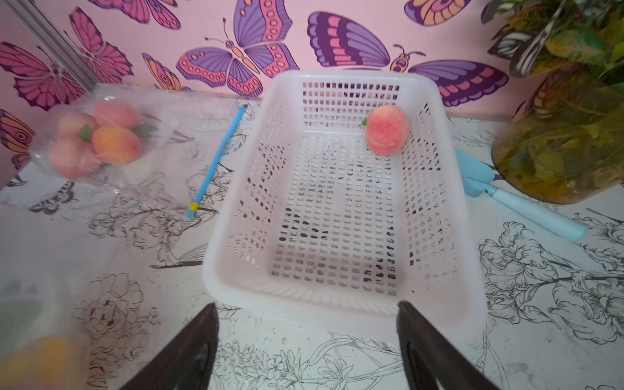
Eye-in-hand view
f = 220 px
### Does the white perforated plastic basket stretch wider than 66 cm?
nope

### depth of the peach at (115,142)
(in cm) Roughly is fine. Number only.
40

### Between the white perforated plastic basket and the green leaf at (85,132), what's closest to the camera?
white perforated plastic basket

